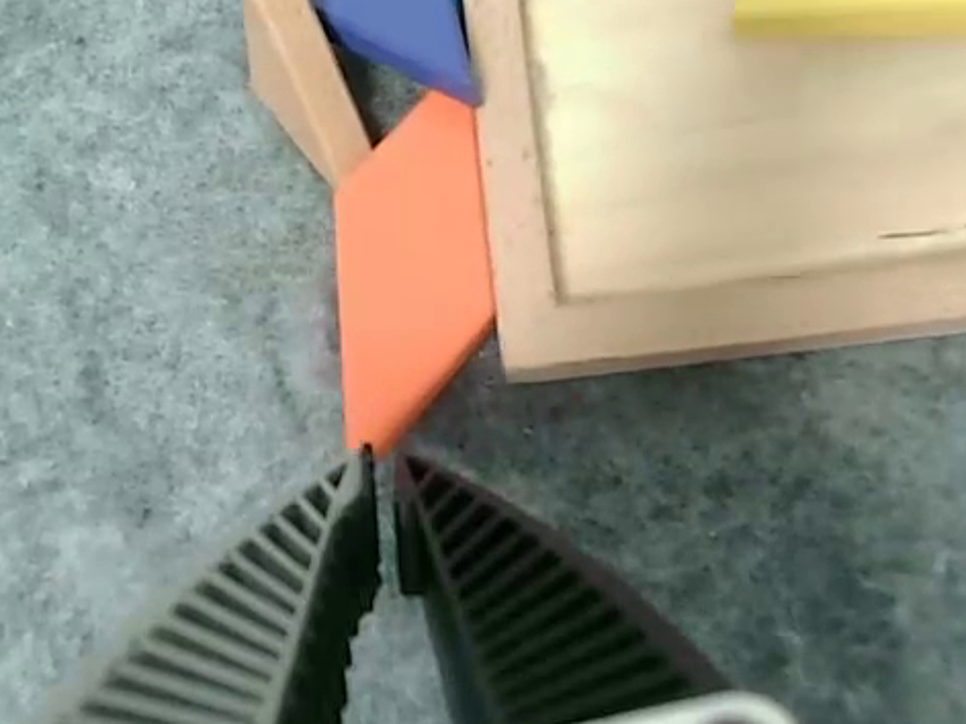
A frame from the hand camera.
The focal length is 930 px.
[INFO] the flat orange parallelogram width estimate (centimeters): 2.3
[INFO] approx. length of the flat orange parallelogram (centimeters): 4.7
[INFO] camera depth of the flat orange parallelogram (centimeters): 13.9
